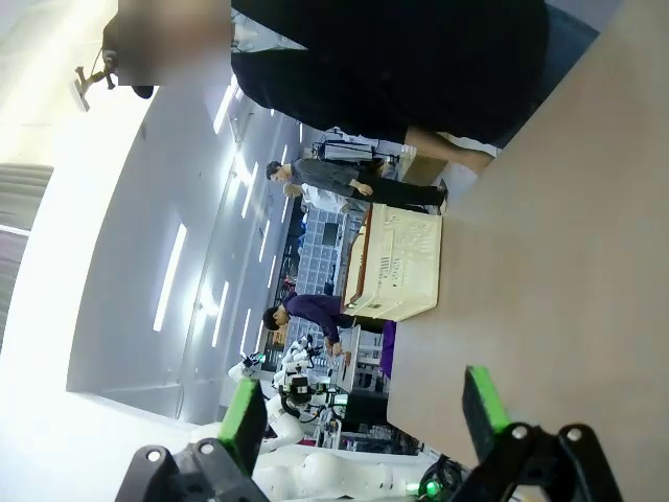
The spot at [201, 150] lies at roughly 129.9 inches from the camera.
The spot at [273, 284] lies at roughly 247.9 inches from the camera.
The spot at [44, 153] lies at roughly 82.2 inches from the camera.
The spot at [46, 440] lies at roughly 62.2 inches from the camera.
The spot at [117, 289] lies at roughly 91.7 inches from the camera.
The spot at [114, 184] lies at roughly 82.2 inches from the camera.
